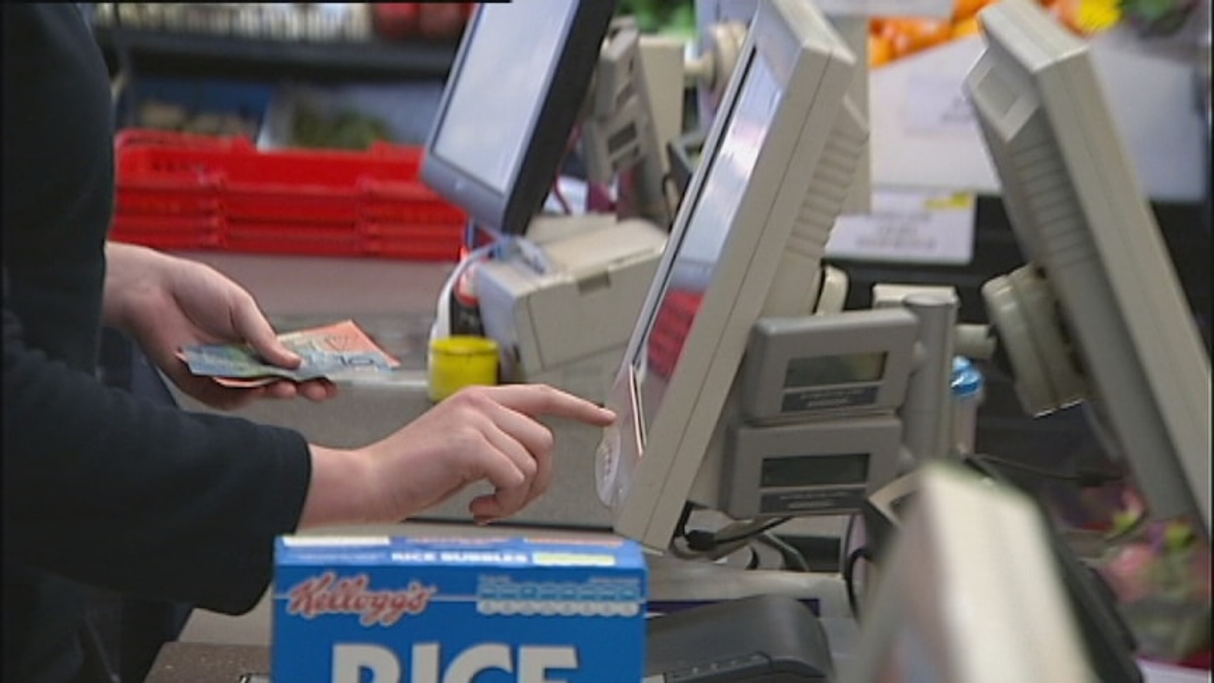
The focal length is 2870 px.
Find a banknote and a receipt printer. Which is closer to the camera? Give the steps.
Banknote: pixel (304, 342), depth ≈ 195.7 cm
Receipt printer: pixel (569, 299), depth ≈ 235.7 cm
Depths: 195.7 < 235.7
Closer: banknote
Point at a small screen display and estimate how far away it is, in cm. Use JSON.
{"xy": [706, 234], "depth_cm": 183.5}
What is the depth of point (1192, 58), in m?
3.49
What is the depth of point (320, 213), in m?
2.84
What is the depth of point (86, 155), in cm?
157.1
